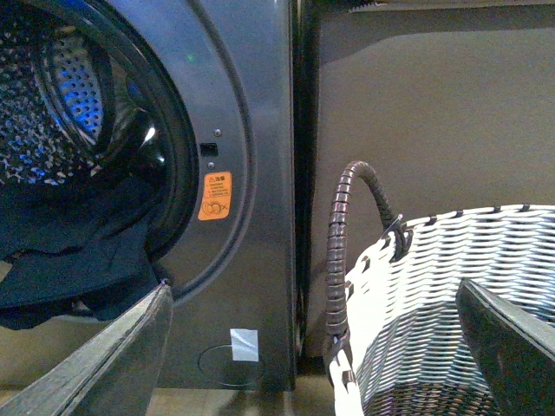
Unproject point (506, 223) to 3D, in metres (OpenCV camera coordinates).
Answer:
(0.233, 0.011, 0.349)

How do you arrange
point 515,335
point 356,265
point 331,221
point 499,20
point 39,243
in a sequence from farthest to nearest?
point 39,243, point 499,20, point 356,265, point 331,221, point 515,335

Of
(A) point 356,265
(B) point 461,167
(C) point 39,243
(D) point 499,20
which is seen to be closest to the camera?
(A) point 356,265

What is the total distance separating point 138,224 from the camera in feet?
1.426

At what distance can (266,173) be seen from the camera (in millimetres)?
374

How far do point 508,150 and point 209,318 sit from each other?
427 millimetres

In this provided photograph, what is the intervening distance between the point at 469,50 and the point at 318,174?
0.613 feet

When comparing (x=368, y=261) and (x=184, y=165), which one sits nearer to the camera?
(x=368, y=261)

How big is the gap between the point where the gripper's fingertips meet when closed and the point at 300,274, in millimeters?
390

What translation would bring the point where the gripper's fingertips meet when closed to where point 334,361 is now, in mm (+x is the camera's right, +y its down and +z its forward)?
(23, 59, 88)

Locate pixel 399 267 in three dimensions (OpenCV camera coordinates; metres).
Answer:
(0.113, 0.051, 0.320)

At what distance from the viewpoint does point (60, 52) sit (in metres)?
0.682

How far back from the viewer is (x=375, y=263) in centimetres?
27.1

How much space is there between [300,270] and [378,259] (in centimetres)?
21.7

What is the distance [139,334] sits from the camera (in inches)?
3.11

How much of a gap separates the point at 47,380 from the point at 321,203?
36.9cm

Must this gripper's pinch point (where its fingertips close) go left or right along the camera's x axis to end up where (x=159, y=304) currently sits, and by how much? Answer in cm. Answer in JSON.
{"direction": "left", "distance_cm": 3.9}

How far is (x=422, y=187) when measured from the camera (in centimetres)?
39.1

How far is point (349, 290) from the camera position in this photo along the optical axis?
0.757 ft

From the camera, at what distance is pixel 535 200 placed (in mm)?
392

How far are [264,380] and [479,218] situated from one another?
42.4 cm

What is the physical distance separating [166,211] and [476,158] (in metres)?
0.355

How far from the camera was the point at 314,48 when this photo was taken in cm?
33.0

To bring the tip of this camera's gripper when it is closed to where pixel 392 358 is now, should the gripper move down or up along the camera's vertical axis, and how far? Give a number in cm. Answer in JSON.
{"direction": "down", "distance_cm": 15.5}

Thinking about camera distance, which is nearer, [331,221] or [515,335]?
[515,335]

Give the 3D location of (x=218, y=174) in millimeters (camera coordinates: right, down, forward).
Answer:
(-64, -41, 379)

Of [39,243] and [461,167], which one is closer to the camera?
[461,167]
